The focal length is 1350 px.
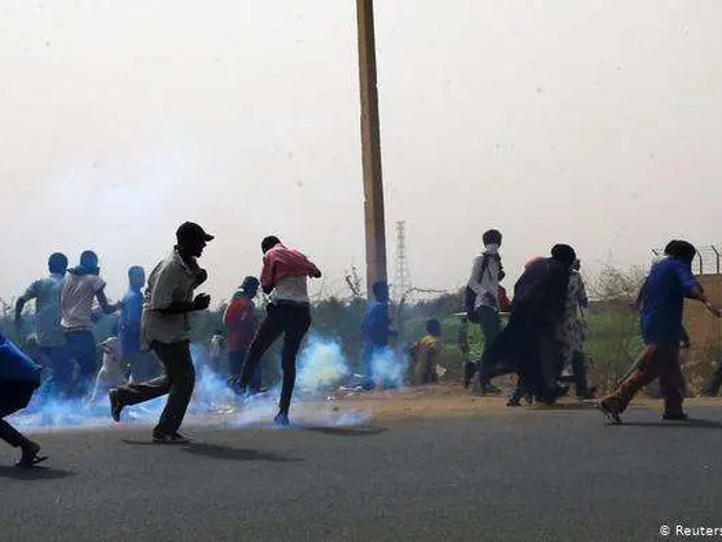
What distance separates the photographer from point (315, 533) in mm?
6299

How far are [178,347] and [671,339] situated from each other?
415 cm

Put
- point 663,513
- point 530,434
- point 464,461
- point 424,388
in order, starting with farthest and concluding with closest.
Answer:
1. point 424,388
2. point 530,434
3. point 464,461
4. point 663,513

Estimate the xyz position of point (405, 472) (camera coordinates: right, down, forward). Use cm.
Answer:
(27, 123, 827)

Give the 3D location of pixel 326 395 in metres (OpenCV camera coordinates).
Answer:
(-0.46, 1.65, 17.90)

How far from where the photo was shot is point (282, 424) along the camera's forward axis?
11.7m

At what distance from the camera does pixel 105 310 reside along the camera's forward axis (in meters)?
14.2

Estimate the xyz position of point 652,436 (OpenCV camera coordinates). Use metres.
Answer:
(2.14, 1.22, 9.97)

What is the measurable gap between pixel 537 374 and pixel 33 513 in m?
7.32

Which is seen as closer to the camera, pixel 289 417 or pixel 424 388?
pixel 289 417

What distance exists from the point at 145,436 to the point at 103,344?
4123 mm

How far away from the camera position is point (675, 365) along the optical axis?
11.4 metres

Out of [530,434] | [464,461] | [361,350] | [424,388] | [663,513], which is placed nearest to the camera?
[663,513]

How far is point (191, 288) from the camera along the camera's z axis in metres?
10.3

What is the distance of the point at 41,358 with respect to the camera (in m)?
16.4

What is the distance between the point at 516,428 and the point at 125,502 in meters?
4.30

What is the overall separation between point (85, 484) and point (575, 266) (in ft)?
25.4

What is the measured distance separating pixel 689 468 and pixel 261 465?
8.88ft

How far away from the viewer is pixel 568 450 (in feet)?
30.2

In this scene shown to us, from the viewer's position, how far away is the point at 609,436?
10044 millimetres

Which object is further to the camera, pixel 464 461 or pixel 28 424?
pixel 28 424

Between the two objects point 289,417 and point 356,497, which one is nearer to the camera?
point 356,497

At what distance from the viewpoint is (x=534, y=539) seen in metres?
6.05
